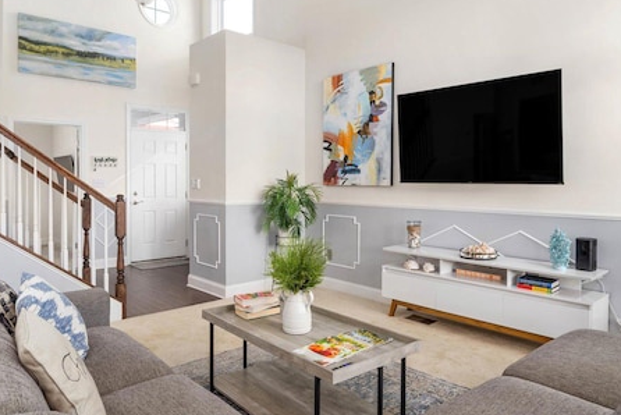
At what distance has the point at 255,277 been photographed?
497 centimetres

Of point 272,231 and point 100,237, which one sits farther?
point 100,237

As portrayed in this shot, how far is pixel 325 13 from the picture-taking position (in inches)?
191

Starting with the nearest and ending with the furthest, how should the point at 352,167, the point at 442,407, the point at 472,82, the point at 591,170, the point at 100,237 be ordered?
the point at 442,407 → the point at 591,170 → the point at 472,82 → the point at 352,167 → the point at 100,237

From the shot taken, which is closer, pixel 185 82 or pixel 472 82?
pixel 472 82

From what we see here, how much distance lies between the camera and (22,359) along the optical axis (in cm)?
121

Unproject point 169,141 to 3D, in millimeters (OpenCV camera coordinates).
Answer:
(-2110, -996, 6754)

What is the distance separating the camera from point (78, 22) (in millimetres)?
5860

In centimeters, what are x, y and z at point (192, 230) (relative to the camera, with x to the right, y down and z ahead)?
(-135, 26, 522)

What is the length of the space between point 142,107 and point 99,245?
79.0 inches

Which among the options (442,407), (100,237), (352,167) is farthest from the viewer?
(100,237)

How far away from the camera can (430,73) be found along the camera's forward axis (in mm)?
3975

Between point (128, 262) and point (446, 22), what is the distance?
5092mm

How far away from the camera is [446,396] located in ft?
8.36

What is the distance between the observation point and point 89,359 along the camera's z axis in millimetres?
1968

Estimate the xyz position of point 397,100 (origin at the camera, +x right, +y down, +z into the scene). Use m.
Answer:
(0.81, -1.00, 4.18)

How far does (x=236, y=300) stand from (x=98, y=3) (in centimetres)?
534

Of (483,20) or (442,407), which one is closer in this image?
(442,407)

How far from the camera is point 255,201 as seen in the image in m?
4.90

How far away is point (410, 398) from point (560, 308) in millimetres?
1255

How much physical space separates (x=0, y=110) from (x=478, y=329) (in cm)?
573

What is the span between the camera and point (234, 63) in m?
4.65

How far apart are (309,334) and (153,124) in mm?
5347
